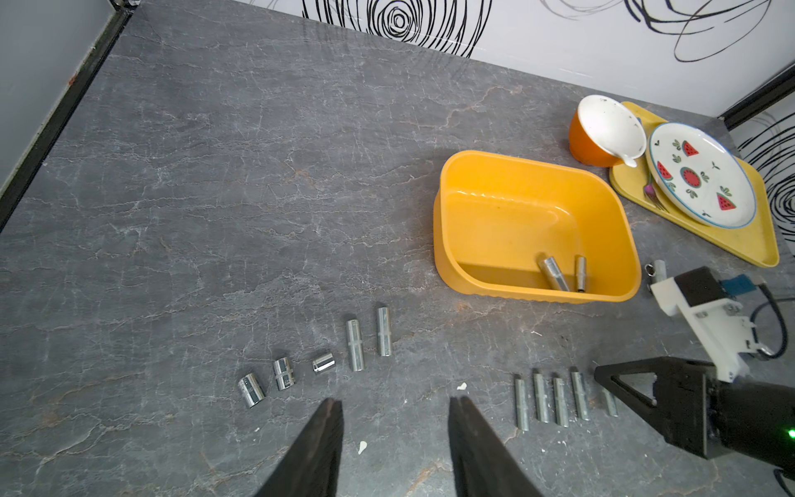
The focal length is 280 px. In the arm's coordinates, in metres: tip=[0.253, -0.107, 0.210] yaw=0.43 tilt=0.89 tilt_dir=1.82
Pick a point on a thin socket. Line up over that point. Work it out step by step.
Thin socket: at (354, 335)
Where the gripper would land: (351, 388)
Offset right in the picture ≈ 0.001 m
Offset up in the picture ≈ 0.047 m
Picture right, in the arm's axes = (cos(yaw), sin(yaw)) = (cos(0.43), sin(0.43)) = (0.909, 0.417)
Picture up, in the arm's axes = (-sin(yaw), cos(yaw)) = (-0.417, 0.909)
Move = offset right · picture right + offset up · picture up = 0.001 · (0.909, 0.417) + 0.047 · (-0.417, 0.909) = (-0.019, 0.043) m
Target = tip + move = (0.253, -0.107) + (-0.019, 0.043) = (0.234, -0.064) m
Distance to move = √((-0.019)² + 0.043²) = 0.047 m
Lined up to begin with (within 0.02 m)? 0.047 ≥ 0.02, so no
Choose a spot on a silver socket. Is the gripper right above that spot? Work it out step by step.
Silver socket: at (283, 370)
Where the gripper would land: (351, 388)
Offset right in the picture ≈ -0.065 m
Offset up in the picture ≈ 0.016 m
Picture right, in the arm's axes = (cos(yaw), sin(yaw)) = (cos(0.43), sin(0.43)) = (0.909, 0.417)
Picture up, in the arm's axes = (-sin(yaw), cos(yaw)) = (-0.417, 0.909)
Move = offset right · picture right + offset up · picture up = -0.065 · (0.909, 0.417) + 0.016 · (-0.417, 0.909) = (-0.066, -0.013) m
Target = tip + move = (0.253, -0.107) + (-0.066, -0.013) = (0.187, -0.120) m
Distance to move = √((-0.066)² + (-0.013)²) = 0.067 m
Lined up (within 0.02 m)? 0.067 ≥ 0.02, so no
